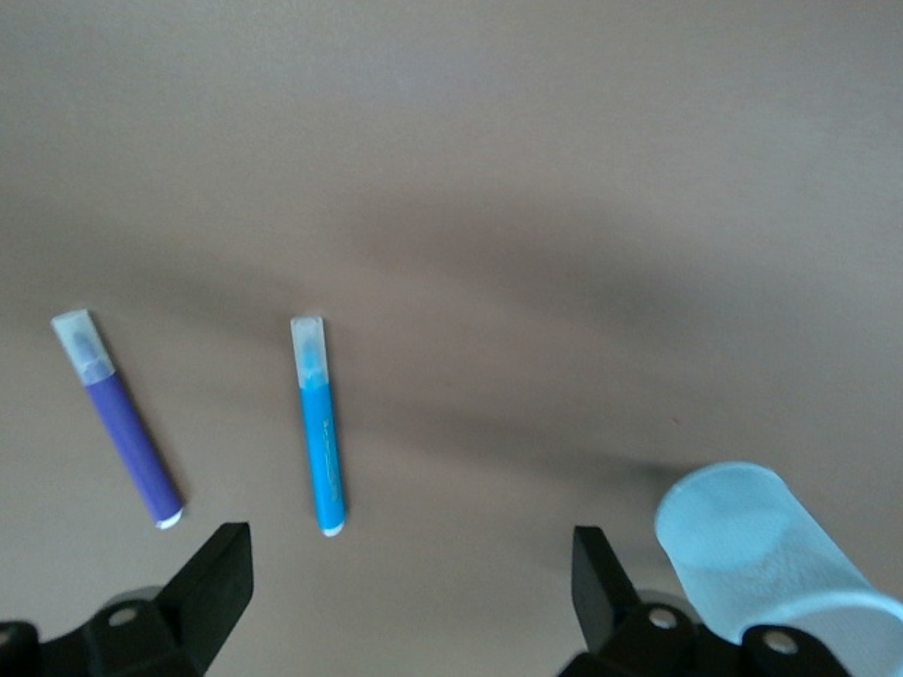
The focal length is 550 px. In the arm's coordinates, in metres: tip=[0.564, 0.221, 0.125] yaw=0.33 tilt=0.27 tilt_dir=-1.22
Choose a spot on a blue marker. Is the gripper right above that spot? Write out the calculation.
Blue marker: at (308, 337)
Spot straight below the gripper: (429, 360)
Offset right in the picture ~ -0.060 m
Offset up in the picture ~ 0.016 m
Picture right, in the arm's axes = (cos(yaw), sin(yaw)) = (cos(0.33), sin(0.33)) = (0.946, 0.324)
Picture up, in the arm's axes = (-sin(yaw), cos(yaw)) = (-0.324, 0.946)
Move = offset right * picture right + offset up * picture up = -0.060 * (0.946, 0.324) + 0.016 * (-0.324, 0.946) = (-0.062, -0.004) m
Goal = tip + move = (0.564, 0.221) + (-0.062, -0.004) = (0.502, 0.217) m
Length of the move = sqrt((-0.062)**2 + (-0.004)**2) = 0.062 m
Lined up (within 0.02 m)? 0.062 >= 0.02, so no
